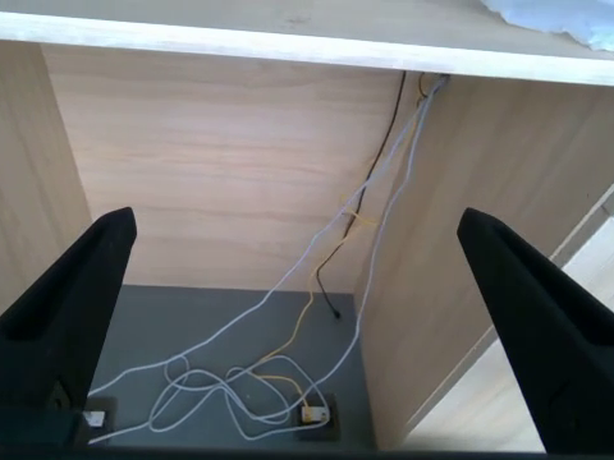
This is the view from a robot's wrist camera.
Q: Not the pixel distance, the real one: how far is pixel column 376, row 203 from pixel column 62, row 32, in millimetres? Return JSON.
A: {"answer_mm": 942}
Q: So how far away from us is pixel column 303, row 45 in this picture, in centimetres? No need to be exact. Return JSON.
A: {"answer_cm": 25}
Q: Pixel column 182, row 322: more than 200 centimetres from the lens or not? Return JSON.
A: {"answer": false}
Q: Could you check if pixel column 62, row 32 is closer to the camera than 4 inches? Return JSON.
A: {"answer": false}
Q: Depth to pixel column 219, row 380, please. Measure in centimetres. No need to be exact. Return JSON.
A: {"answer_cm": 115}
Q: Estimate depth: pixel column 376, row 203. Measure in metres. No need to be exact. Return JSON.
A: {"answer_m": 1.12}
